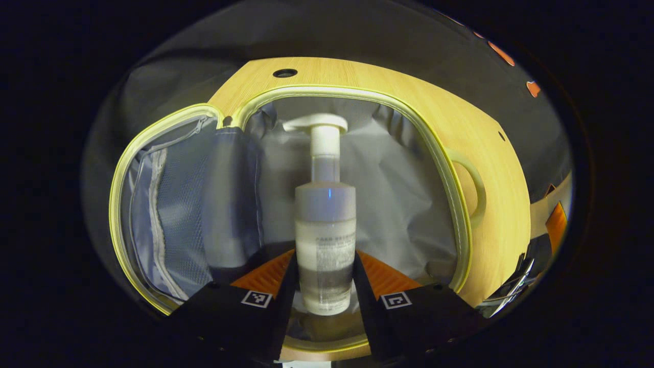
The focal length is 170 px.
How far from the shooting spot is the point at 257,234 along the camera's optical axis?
145mm

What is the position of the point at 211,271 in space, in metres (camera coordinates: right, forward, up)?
(-0.093, 0.091, -0.077)

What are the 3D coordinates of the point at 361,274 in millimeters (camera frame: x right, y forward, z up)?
(26, 101, -72)

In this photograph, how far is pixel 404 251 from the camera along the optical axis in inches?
6.71

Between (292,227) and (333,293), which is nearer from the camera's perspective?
(333,293)

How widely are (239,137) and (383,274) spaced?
18.0 centimetres

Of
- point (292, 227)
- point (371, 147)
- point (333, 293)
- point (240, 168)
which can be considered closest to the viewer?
point (333, 293)

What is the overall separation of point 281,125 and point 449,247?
0.273 metres

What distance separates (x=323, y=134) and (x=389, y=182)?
12.7 cm

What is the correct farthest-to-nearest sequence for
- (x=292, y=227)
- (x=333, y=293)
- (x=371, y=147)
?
1. (x=371, y=147)
2. (x=292, y=227)
3. (x=333, y=293)

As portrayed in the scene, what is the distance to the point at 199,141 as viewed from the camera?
0.478ft

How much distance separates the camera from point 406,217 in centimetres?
18.5

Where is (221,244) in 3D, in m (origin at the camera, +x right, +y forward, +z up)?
(-0.078, 0.097, -0.048)

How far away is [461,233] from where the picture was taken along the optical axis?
4.66 inches

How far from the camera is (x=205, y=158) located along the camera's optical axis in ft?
0.450

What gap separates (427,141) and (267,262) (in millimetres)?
218

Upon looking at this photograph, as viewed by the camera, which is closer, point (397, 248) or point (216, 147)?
point (216, 147)

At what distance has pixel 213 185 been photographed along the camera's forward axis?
109 mm

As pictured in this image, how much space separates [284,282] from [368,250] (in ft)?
0.380

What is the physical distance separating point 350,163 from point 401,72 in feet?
1.440

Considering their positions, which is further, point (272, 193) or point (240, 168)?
point (272, 193)

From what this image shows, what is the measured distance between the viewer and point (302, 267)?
11.2cm

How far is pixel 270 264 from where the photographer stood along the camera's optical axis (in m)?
0.109
